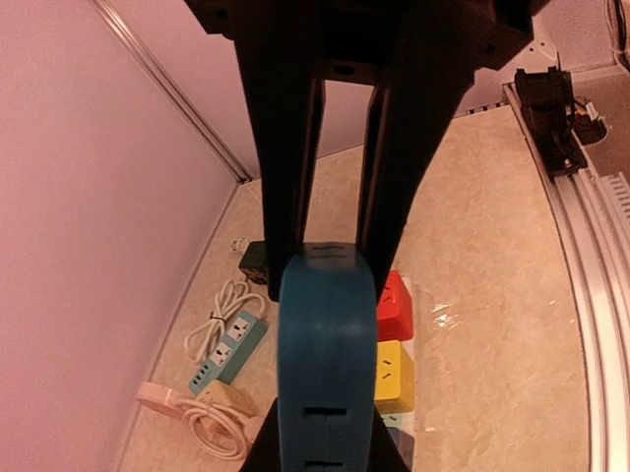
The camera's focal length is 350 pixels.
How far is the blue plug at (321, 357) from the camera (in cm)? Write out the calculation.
True size ≈ 1.8 cm
Edges: (278, 357), (376, 357)
Apparent size = 376 - 278 = 98 px
Distance from the camera = focal length · true size / apparent size = 350 · 1.8 / 98 = 6.4 cm
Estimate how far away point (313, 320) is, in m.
0.063
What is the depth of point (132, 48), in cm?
70.5
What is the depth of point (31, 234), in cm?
47.6
